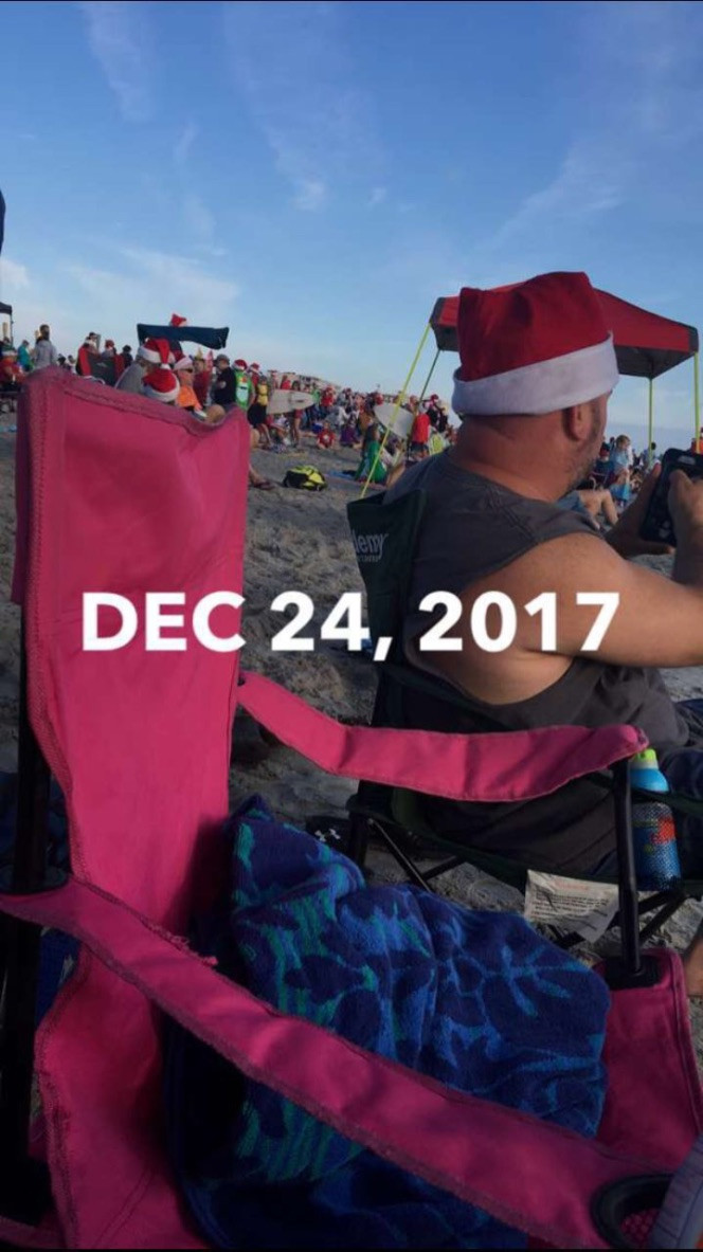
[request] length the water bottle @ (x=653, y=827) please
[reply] 0.17 m.
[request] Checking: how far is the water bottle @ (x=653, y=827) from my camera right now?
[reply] 1.34 m.
